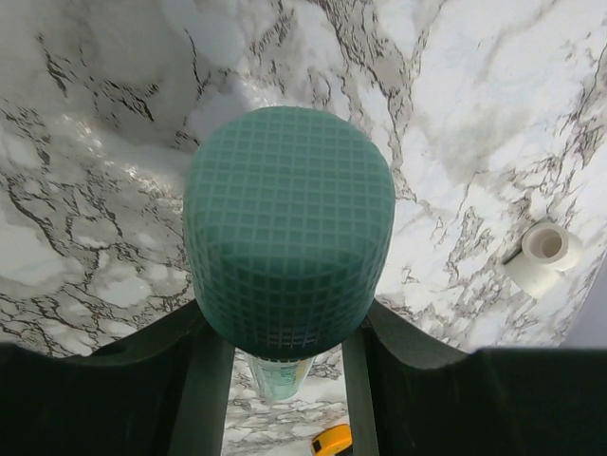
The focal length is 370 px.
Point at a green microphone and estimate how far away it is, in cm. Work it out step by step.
Pixel: (289, 194)
Edge pixels: (185, 240), (386, 252)
Apparent span = √((386 - 185)² + (252 - 240)²) = 201 px
Physical span ≈ 4.2 cm
Distance from the camera = focal length · physical span / apparent span = 370 · 4.2 / 201 = 7.7 cm
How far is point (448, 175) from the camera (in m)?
0.208
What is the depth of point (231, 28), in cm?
11.4
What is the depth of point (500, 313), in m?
0.430
